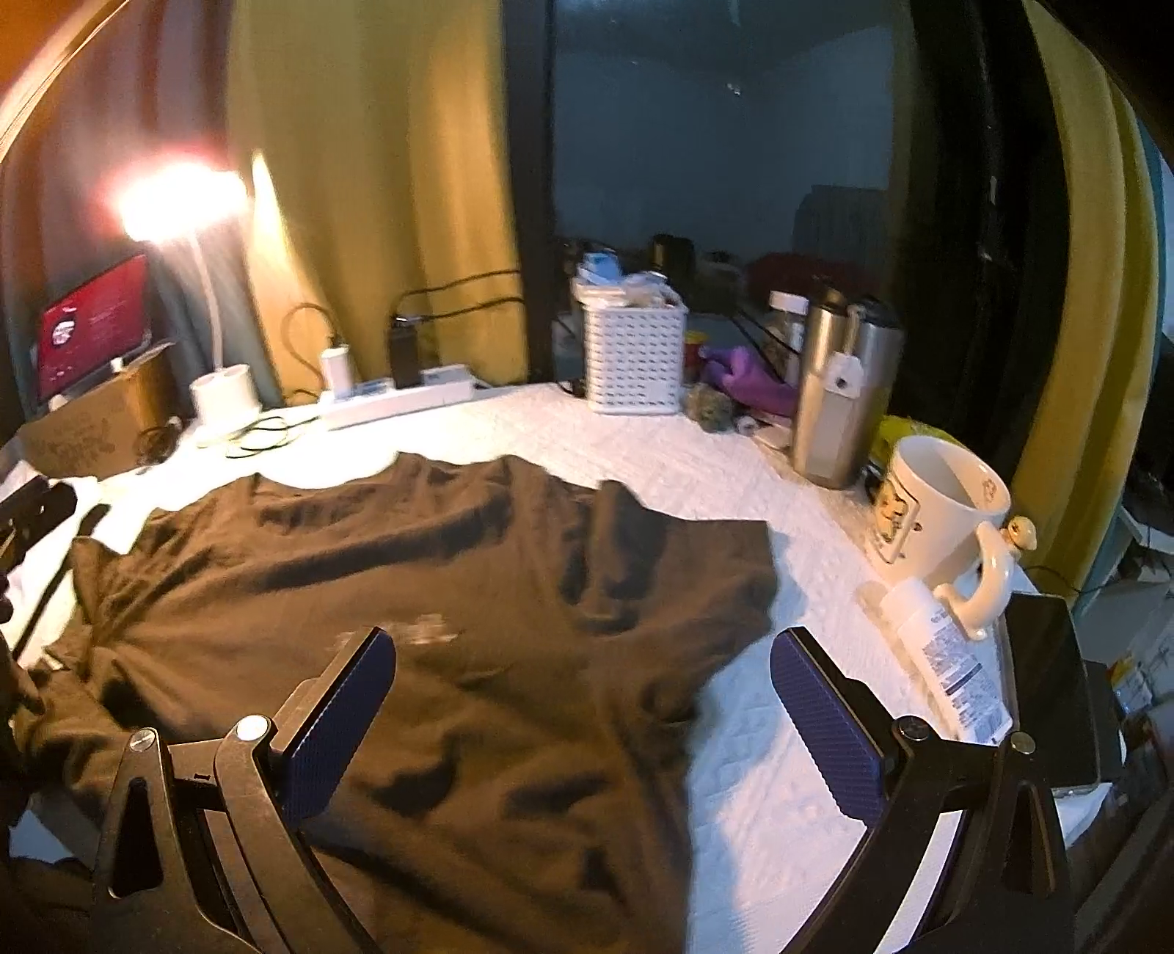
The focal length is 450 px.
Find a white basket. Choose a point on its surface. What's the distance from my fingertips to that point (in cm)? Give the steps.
Where the fingertips would meet: pixel (587, 627), depth ~ 12.9 cm
White basket: pixel (633, 349), depth ~ 43.0 cm
Forward = object depth - fingertip depth = 43.0 - 12.9 = 30.1 cm
Right of the fingertips ~ 4.8 cm
Down from the fingertips ~ -18.8 cm
Straight-line distance = sqrt(forward**2 + right**2 + down**2) = sqrt(30.1**2 + 4.8**2 + (-18.8)**2) = 35.8 cm
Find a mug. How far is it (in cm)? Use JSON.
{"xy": [935, 494], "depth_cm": 21.2}
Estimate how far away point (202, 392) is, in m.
0.433
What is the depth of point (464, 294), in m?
0.470
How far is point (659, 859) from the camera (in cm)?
13.7
